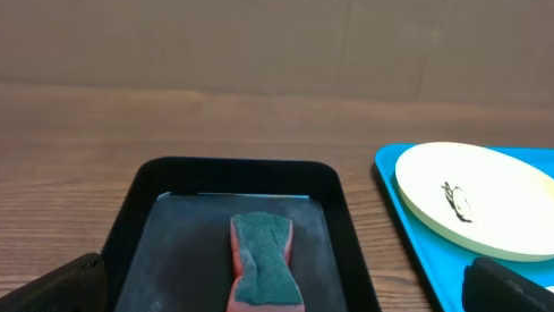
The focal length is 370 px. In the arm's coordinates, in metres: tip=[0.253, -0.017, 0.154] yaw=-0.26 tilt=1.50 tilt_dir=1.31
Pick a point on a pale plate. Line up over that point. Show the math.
Pale plate: at (493, 204)
Where the gripper would land: below the picture
Offset right in the picture ≈ 0.237 m
Offset up in the picture ≈ 0.242 m
Picture right, in the arm's axes = (cos(yaw), sin(yaw)) = (cos(-0.26), sin(-0.26)) = (0.966, -0.257)
Picture up, in the arm's axes = (-sin(yaw), cos(yaw)) = (0.257, 0.966)
Move = offset right × picture right + offset up × picture up = 0.237 × (0.966, -0.257) + 0.242 × (0.257, 0.966) = (0.291, 0.173) m
New position = tip + move = (0.253, -0.017) + (0.291, 0.173) = (0.544, 0.156) m
Distance to move = √(0.291² + 0.173²) = 0.339 m
Lined up before moving (within 0.02 m)? 0.339 ≥ 0.02, so no
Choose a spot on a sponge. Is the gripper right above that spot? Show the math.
Sponge: at (266, 308)
Where the gripper would land: below the picture
Offset right in the picture ≈ 0.001 m
Offset up in the picture ≈ 0.089 m
Picture right, in the arm's axes = (cos(yaw), sin(yaw)) = (cos(-0.26), sin(-0.26)) = (0.966, -0.257)
Picture up, in the arm's axes = (-sin(yaw), cos(yaw)) = (0.257, 0.966)
Move = offset right × picture right + offset up × picture up = 0.001 × (0.966, -0.257) + 0.089 × (0.257, 0.966) = (0.024, 0.086) m
New position = tip + move = (0.253, -0.017) + (0.024, 0.086) = (0.277, 0.069) m
Distance to move = √(0.024² + 0.086²) = 0.089 m
Lined up (within 0.02 m)? 0.089 ≥ 0.02, so no
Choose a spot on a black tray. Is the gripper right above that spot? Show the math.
Black tray: at (165, 271)
Where the gripper would land: below the picture
Offset right in the picture ≈ -0.079 m
Offset up in the picture ≈ 0.133 m
Picture right, in the arm's axes = (cos(yaw), sin(yaw)) = (cos(-0.26), sin(-0.26)) = (0.966, -0.257)
Picture up, in the arm's axes = (-sin(yaw), cos(yaw)) = (0.257, 0.966)
Move = offset right × picture right + offset up × picture up = -0.079 × (0.966, -0.257) + 0.133 × (0.257, 0.966) = (-0.042, 0.149) m
New position = tip + move = (0.253, -0.017) + (-0.042, 0.149) = (0.211, 0.132) m
Distance to move = √((-0.042)² + 0.149²) = 0.155 m
Lined up (within 0.02 m)? 0.155 ≥ 0.02, so no
